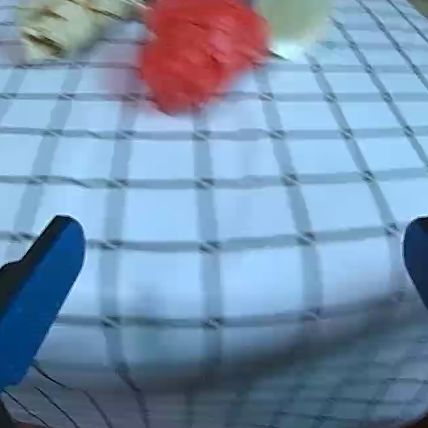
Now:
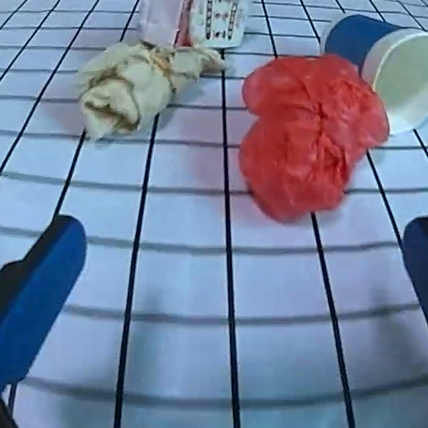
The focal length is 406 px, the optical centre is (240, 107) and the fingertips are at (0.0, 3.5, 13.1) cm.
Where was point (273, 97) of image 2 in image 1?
[167, 16]
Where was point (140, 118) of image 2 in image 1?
[69, 46]
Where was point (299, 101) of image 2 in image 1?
[187, 18]
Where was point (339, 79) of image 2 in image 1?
[222, 0]
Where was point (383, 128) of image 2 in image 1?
[263, 41]
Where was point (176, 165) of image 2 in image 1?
[92, 78]
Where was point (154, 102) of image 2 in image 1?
[80, 33]
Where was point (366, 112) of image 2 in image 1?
[245, 26]
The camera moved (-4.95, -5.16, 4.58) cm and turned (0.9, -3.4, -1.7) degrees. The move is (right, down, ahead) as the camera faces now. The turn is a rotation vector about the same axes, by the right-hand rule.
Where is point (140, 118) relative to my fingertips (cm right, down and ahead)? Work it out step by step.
In image 1: (69, 46)
Lens distortion: too large to triangulate
Depth by eye ≈ 23.7 cm
Right of the camera ≈ -6.0 cm
Down from the camera ≈ 0.7 cm
From the fingertips = (right, down, depth) − fingertips = (-6.0, 0.7, 23.7) − (0.0, 3.5, 13.1) = (-6.0, -2.8, 10.6) cm
Between the fingers? no
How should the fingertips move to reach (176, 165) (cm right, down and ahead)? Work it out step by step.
In image 1: (92, 78)
Lens distortion: small
Corrected for the turn = (92, 78) rotated by (-0.9, 3.4, 1.7) degrees = (120, 81)
Parallax in y = 81 − 165 = -84 px
Pixels from centre = 81 − 107 = -26 px
Depth = (focal length × move down − pixels from centre × move ahead) / parallax = (406 × (-5.16) − (-26) × 4.58) / (-84) = (-2094.96 − (-119.08)) / (-84) = -1975.88 / (-84) = 23.5 cm
Right of the camera = (x − centre x) × depth / focal length = (176 − 240) × 23.5 / 406 = -3.7 cm
Down from the camera = (y − centre y) × depth / focal length = (165 − 107) × 23.5 / 406 = 3.4 cm
From the fingertips = (right, down, depth) − fingertips = (-3.7, 3.4, 23.5) − (0.0, 3.5, 13.1) = (-3.7, -0.1, 10.4) cm
Between the fingers? no
